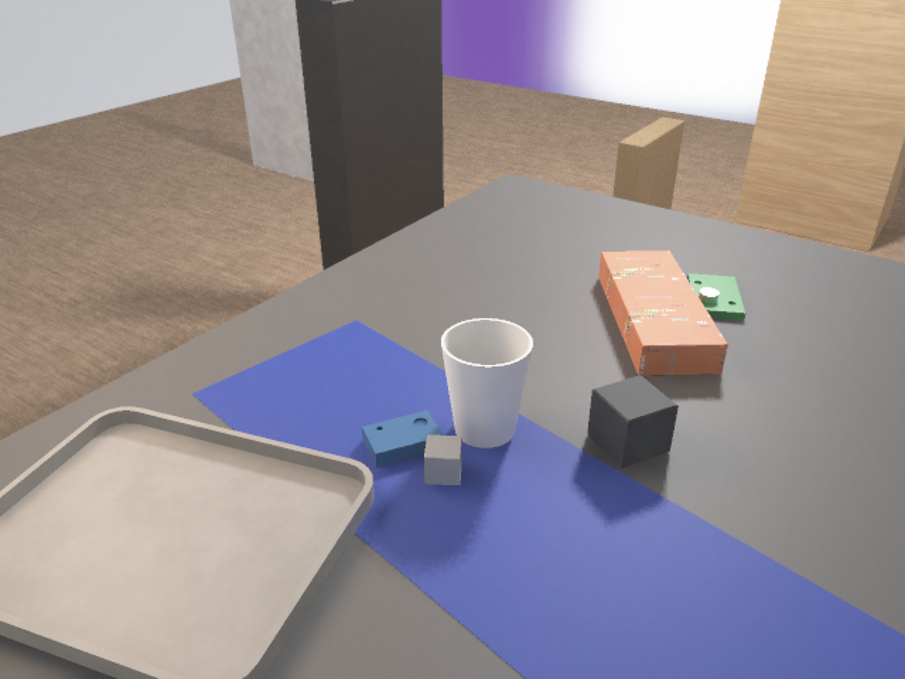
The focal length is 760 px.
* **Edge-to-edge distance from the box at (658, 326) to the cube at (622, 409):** 0.082 metres
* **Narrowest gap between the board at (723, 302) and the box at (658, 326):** 0.006 metres
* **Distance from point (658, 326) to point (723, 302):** 0.159 metres
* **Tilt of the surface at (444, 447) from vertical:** 90 degrees
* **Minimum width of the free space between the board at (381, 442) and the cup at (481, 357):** 0.018 metres
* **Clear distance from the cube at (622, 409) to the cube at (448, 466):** 0.132 metres
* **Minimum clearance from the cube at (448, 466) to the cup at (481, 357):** 0.022 metres
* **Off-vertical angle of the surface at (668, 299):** 90 degrees
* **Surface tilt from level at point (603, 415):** 90 degrees
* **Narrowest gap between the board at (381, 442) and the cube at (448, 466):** 0.009 metres
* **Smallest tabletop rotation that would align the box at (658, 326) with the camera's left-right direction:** 89 degrees
